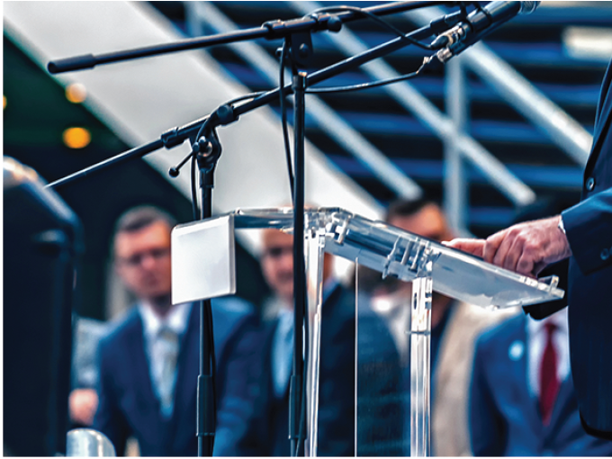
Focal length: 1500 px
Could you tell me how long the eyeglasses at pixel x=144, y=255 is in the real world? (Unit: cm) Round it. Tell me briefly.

Roughly 13 cm at its longest.

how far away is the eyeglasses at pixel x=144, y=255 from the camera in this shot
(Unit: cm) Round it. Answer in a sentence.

I'd estimate 383 cm.

